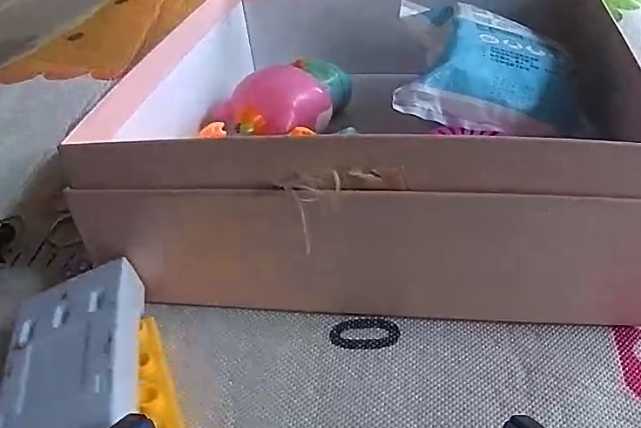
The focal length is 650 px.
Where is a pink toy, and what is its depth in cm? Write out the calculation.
Position in the image: (300, 96)
Edges: (222, 102), (349, 92)
Size in the image = sqrt((349 - 222)^2 + (102 - 92)^2) = 127 px
Actual size: about 6.3 cm
Depth = focal length * actual size / size in the image = 650 * 6.3 / 127 = 32.2 cm
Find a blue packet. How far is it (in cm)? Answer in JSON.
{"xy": [498, 76], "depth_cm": 24.3}
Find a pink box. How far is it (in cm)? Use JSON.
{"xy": [406, 221], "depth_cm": 19.1}
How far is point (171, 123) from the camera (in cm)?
28.3
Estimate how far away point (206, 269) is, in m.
0.221
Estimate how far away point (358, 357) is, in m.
0.210
